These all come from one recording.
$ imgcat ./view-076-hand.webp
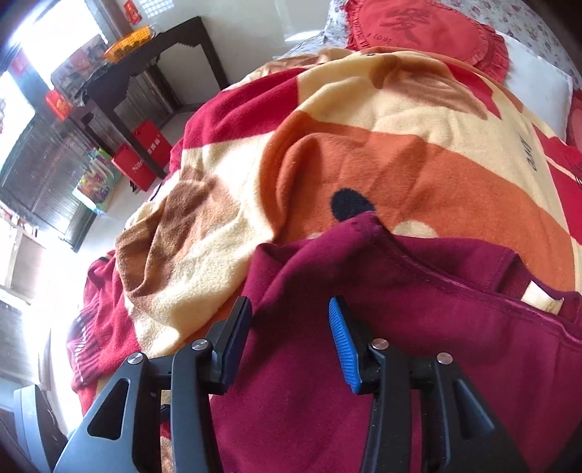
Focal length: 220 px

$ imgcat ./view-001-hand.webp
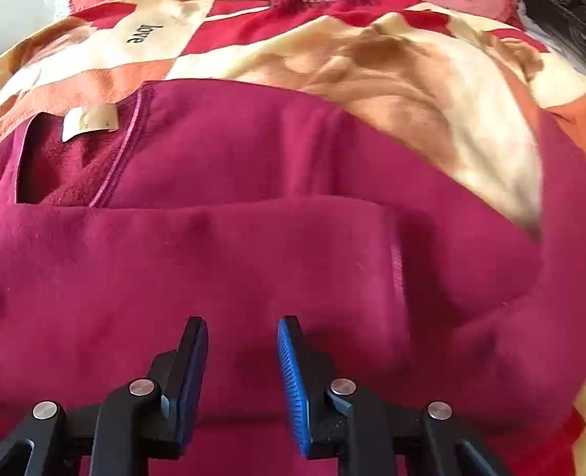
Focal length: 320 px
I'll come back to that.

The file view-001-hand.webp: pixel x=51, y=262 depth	13.2 centimetres
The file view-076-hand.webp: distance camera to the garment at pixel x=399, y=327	10.7 centimetres
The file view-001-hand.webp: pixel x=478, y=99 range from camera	19.2 centimetres
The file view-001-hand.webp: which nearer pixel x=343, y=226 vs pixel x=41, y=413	pixel x=41, y=413
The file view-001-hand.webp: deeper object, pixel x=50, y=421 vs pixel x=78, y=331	pixel x=78, y=331
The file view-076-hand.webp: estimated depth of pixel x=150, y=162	105.8 centimetres
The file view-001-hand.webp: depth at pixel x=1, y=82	23.3 centimetres
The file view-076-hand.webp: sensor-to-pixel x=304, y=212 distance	16.5 centimetres
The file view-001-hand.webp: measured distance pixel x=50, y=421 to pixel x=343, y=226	12.6 centimetres
